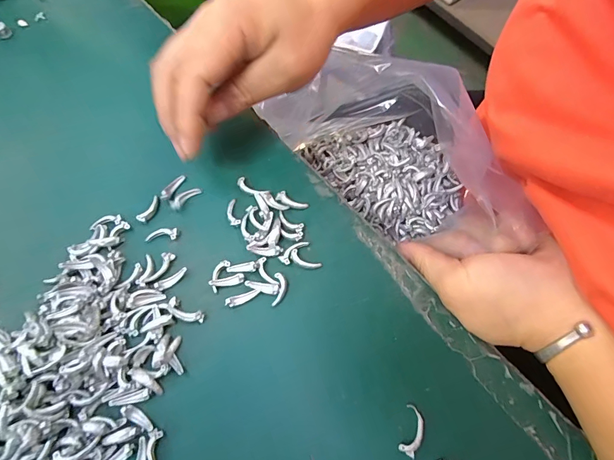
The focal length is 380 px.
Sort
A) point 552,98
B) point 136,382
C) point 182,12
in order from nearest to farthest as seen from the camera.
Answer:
point 552,98 < point 136,382 < point 182,12

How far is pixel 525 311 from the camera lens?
6.99 inches

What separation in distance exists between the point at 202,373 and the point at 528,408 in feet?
0.570

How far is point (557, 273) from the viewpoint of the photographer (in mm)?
178

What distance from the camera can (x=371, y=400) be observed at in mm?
198

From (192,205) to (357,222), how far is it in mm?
108

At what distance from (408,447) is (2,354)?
0.214 meters

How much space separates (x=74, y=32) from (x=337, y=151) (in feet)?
0.797

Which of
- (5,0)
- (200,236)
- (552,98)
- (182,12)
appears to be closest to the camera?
(552,98)

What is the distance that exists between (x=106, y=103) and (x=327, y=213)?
202 mm

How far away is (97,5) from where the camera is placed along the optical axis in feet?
1.117

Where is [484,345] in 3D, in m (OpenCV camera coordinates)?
(0.098, 0.064, 0.204)

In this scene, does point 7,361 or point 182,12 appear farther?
point 182,12

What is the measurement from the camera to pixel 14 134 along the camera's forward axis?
294 millimetres

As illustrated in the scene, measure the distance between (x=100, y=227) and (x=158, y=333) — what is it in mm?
81

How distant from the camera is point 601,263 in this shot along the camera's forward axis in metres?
0.150

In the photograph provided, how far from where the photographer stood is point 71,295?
22.0cm

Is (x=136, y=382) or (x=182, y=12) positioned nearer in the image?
(x=136, y=382)

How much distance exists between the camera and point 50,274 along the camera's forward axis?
23.7 cm

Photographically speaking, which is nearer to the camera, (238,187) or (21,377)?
(21,377)

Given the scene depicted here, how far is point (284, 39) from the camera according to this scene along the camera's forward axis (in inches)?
8.26

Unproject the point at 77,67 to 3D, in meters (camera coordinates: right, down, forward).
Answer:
(-0.186, -0.132, 0.315)

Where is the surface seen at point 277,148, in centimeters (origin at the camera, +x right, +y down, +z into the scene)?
(-2.0, -5.7, 26.6)
